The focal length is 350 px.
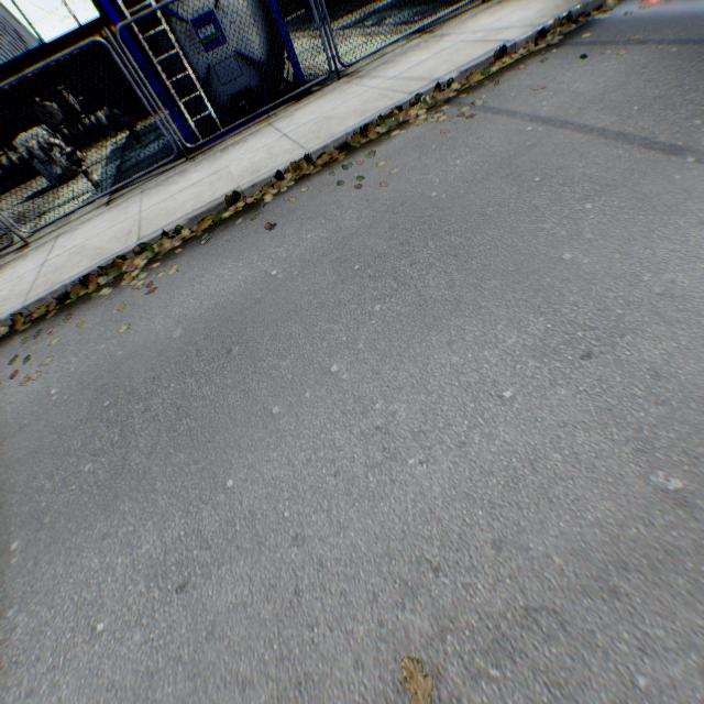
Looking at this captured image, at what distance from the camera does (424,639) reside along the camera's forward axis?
1.51 metres

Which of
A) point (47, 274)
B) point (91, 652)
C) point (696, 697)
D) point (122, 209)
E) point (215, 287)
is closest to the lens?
point (696, 697)

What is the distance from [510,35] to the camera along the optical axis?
19.2 feet

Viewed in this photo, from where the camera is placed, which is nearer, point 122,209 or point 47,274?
point 47,274

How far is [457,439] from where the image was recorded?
6.63ft

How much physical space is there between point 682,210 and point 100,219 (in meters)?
8.61

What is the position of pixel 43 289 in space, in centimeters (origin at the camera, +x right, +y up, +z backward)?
(-467, 94, -533)

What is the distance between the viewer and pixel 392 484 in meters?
1.98

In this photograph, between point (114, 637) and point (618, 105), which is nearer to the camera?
point (114, 637)

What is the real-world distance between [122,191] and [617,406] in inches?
374

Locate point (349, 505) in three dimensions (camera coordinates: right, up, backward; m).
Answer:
(-0.02, -0.86, -1.98)

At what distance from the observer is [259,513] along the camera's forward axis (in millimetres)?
2127

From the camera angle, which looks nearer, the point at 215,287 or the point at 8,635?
the point at 8,635

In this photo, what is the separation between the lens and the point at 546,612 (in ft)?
4.74

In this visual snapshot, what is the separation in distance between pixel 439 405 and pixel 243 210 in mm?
4517

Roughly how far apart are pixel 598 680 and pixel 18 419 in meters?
4.98

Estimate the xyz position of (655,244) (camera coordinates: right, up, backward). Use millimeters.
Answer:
(2104, 744, -2443)

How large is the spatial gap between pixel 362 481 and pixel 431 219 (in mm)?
2660

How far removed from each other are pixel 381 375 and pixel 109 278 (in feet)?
16.0

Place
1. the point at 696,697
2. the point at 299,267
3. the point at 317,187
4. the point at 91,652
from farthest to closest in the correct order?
the point at 317,187, the point at 299,267, the point at 91,652, the point at 696,697

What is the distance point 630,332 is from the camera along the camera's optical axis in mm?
2092

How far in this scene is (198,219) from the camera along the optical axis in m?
5.37

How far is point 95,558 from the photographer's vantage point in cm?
230
